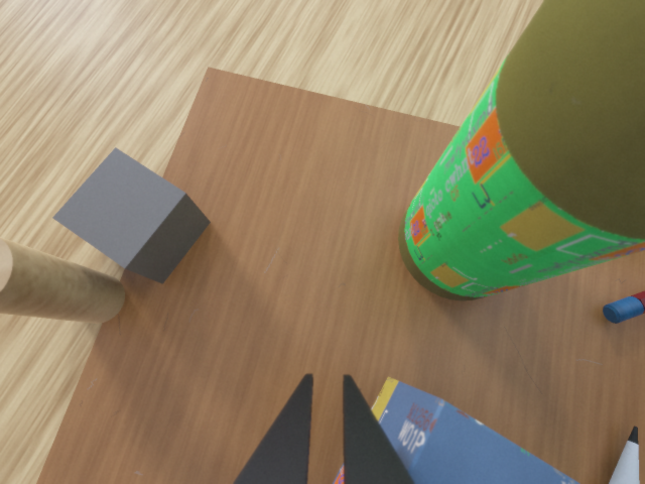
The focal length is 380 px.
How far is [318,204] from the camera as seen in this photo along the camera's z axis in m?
0.193

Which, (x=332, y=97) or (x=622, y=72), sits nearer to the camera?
(x=622, y=72)

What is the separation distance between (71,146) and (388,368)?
0.198m

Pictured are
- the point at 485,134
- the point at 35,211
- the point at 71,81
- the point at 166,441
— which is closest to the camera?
the point at 485,134

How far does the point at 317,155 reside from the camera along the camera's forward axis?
0.657ft

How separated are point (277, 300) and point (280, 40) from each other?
0.151 m

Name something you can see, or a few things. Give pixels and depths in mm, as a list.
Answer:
- cube [134, 217]: 150 mm
- cylinder [54, 286]: 131 mm
- bottle [540, 160]: 75 mm

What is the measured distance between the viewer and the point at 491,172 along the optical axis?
92 millimetres

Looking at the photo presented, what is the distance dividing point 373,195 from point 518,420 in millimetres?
122

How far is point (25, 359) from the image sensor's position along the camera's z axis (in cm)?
17.3

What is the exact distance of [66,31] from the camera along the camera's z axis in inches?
8.70

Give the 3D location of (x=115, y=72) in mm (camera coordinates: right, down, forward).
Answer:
(-117, -96, 214)

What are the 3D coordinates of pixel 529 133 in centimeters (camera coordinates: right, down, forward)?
(4.1, -2.1, 7.5)

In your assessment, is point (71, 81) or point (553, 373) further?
point (71, 81)

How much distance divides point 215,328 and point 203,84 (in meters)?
0.133

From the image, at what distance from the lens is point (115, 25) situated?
0.223 metres

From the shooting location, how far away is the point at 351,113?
0.207 metres

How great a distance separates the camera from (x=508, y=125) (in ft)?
0.266
